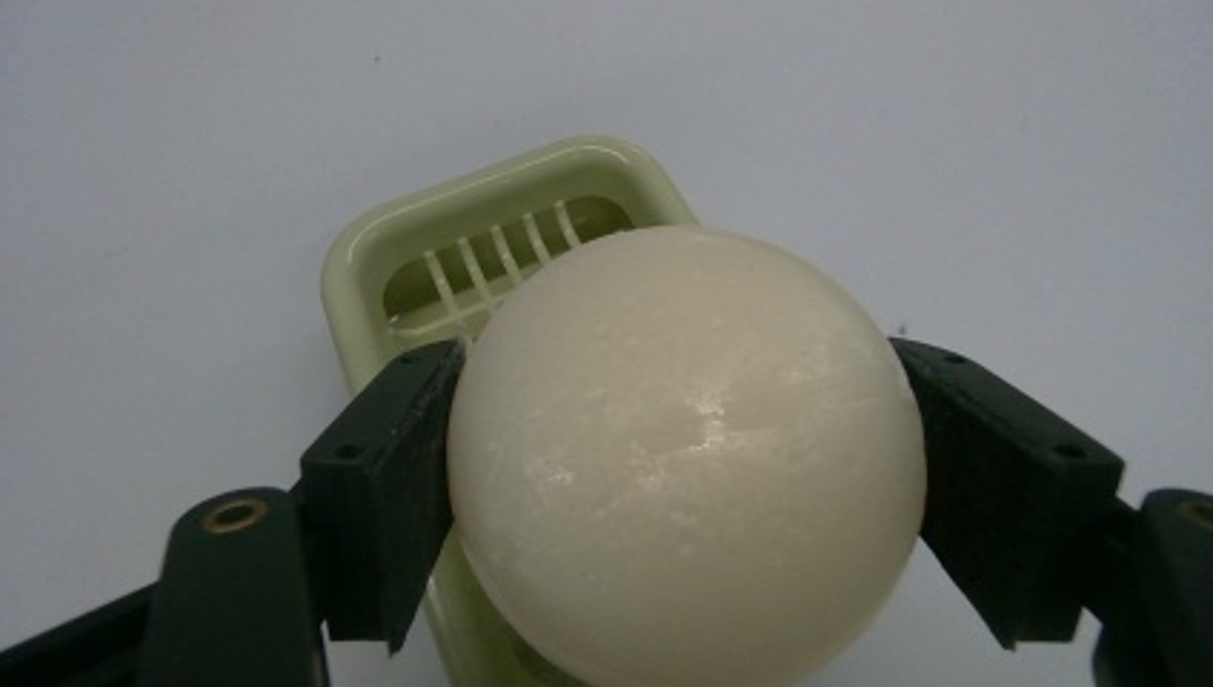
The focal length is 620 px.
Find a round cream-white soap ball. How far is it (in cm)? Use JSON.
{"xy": [688, 465], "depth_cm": 7.1}
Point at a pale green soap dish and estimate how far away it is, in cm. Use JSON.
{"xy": [430, 259], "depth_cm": 15.2}
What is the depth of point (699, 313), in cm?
7.7
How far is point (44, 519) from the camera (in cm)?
14.7
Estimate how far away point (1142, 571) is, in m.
0.060
